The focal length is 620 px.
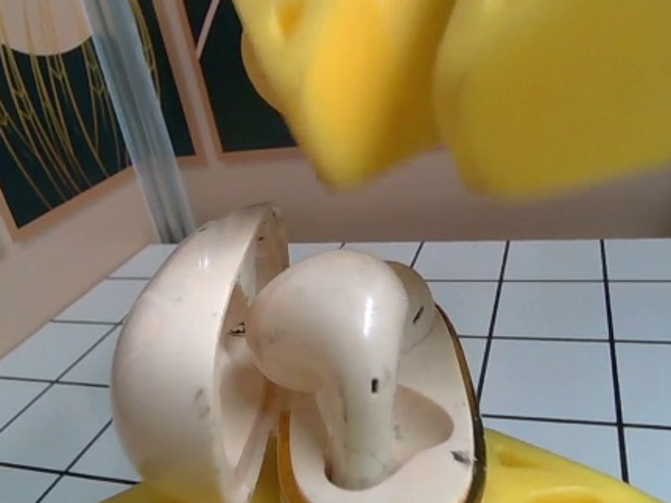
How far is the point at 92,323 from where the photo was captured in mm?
696

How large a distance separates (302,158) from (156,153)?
211 millimetres

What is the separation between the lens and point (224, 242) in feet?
0.28

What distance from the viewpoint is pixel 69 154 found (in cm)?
75.2

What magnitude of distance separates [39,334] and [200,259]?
0.69 meters

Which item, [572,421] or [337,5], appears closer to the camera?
[337,5]

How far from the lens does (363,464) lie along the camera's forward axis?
69 mm

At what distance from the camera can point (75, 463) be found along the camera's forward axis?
48.9 cm

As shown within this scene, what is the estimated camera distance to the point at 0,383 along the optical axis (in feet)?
2.02

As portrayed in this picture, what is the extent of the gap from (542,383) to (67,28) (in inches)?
26.49

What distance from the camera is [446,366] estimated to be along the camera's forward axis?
0.08 metres

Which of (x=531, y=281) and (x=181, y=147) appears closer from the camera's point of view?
(x=531, y=281)

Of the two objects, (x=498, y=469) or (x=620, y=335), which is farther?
(x=620, y=335)

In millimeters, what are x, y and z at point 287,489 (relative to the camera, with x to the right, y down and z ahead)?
(-5, 27, 71)

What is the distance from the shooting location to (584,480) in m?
0.08

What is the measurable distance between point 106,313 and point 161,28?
36.8 centimetres

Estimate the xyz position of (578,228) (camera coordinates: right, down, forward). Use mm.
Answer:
(291, -28, 725)

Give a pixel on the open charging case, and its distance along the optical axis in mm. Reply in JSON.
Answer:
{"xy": [421, 478], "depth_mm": 69}
